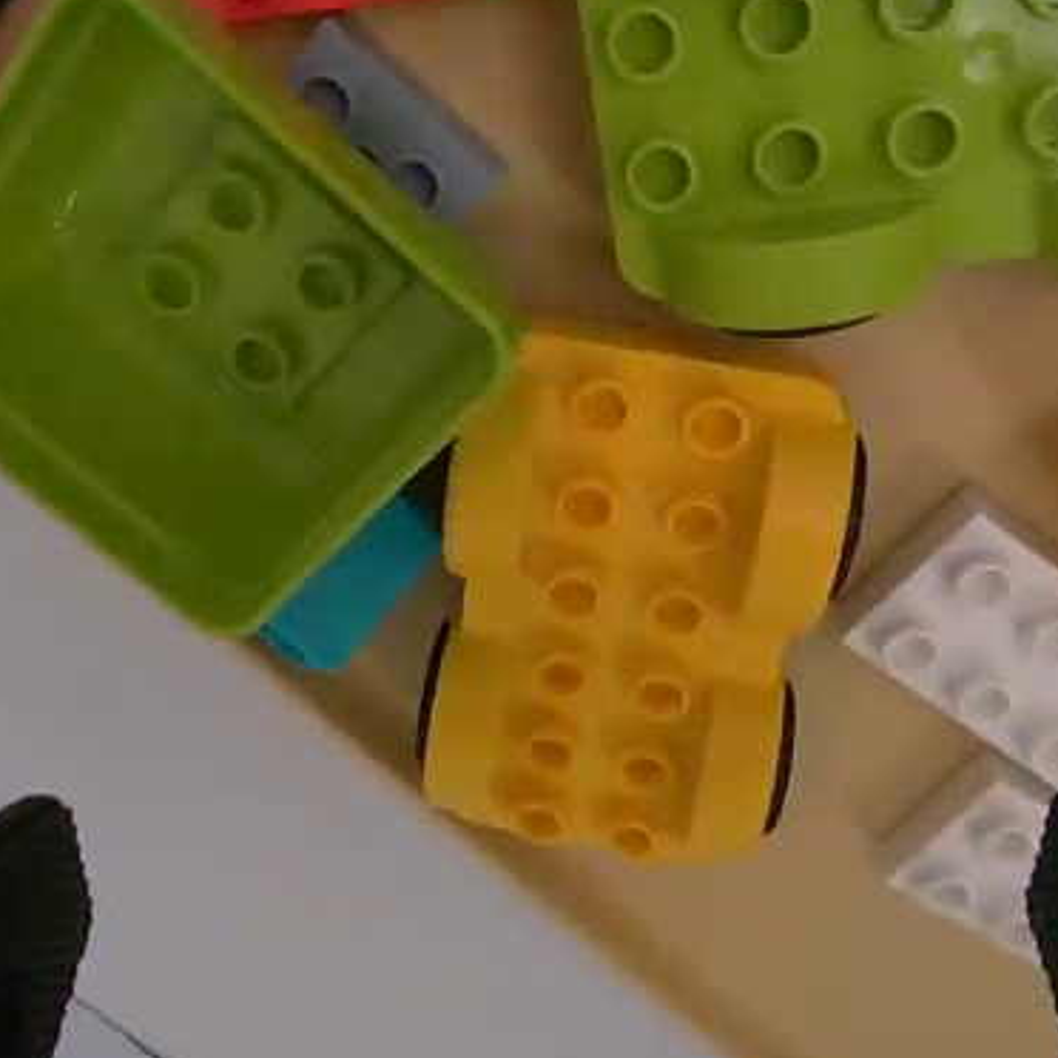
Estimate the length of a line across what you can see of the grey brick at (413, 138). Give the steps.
Physical span ≈ 3.3 cm
Edges: (308, 40), (481, 201)
Span in the image = √((481 − 308)² + (201 − 40)²) = 236 px
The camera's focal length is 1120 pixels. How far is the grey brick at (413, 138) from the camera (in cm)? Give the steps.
Distance = focal length × physical span / span in the image = 1120 × 3.3 / 236 = 15.7 cm
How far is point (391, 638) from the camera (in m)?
0.21
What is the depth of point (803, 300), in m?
0.14
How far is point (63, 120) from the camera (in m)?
0.14
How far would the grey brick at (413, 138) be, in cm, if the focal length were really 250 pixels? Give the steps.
Distance = focal length × physical span / span in the image = 250 × 3.3 / 236 = 3.5 cm
